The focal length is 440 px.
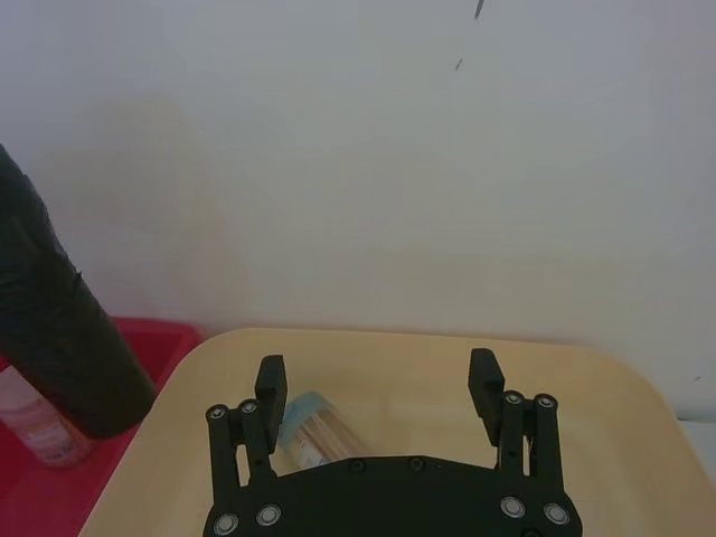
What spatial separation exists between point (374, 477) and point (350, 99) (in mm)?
223

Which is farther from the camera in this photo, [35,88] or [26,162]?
[26,162]

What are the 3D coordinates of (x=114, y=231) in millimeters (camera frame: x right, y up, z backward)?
(-193, 30, -344)

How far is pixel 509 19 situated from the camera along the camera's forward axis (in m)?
0.234

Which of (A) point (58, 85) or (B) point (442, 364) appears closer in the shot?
(A) point (58, 85)

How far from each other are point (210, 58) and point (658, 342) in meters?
0.392

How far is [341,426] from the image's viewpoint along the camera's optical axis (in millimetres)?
351

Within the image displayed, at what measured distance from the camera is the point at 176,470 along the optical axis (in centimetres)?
32.3

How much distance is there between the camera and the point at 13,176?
170 mm

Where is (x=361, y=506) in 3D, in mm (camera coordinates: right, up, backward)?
(0, -54, -100)

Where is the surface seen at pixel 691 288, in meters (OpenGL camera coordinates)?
(0.244, -0.014, -0.321)

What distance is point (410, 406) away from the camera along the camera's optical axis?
0.380 m

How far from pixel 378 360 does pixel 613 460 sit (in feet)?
0.634

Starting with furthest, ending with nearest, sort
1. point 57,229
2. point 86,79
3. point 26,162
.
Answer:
point 57,229
point 26,162
point 86,79

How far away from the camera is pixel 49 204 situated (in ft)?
1.100

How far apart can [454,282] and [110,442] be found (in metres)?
0.312

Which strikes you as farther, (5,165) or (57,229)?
(57,229)

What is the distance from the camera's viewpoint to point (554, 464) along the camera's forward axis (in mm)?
119

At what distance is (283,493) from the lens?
0.348 feet

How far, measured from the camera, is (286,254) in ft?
1.118

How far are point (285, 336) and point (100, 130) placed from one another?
0.201 metres

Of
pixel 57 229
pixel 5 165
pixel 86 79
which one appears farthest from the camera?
pixel 57 229

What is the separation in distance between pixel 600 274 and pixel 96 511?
0.360 metres
